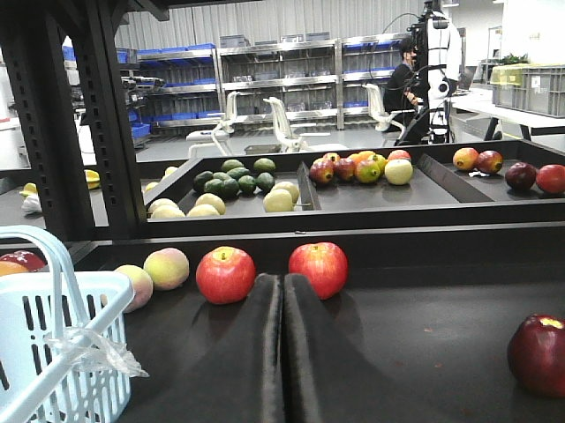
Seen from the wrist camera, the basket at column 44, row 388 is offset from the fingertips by 17.9 cm to the left.
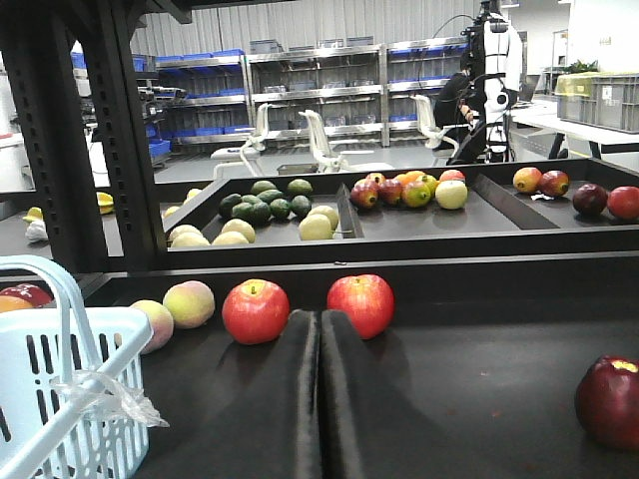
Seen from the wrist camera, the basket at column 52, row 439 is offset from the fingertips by 17.8 cm to the left.
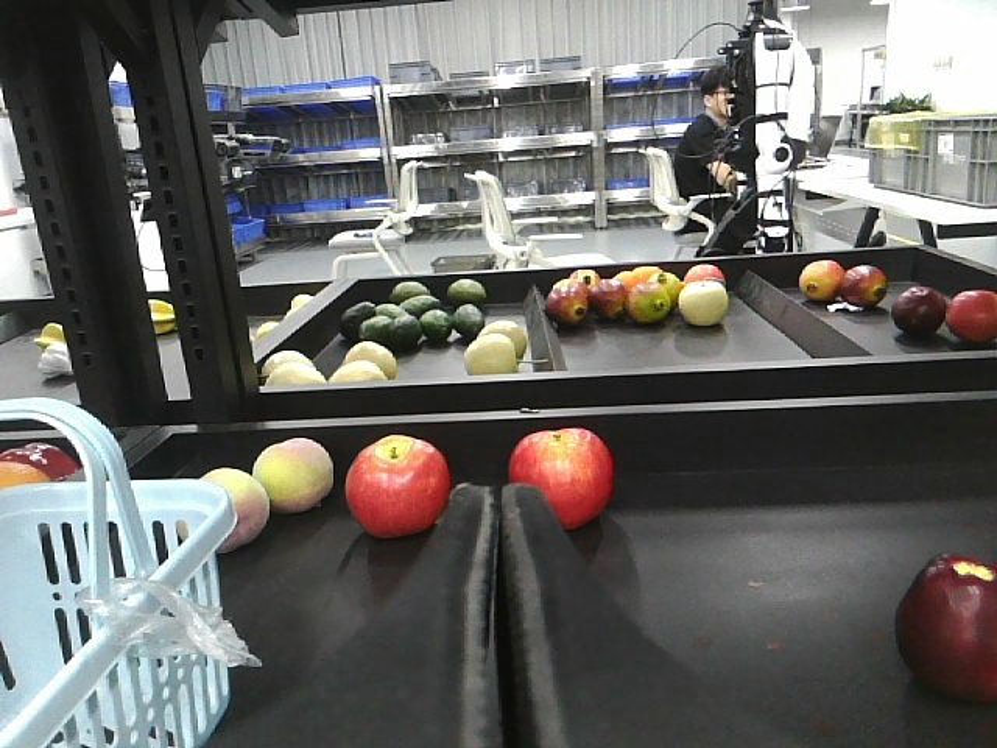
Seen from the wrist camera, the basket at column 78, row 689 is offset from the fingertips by 17.9 cm to the left.
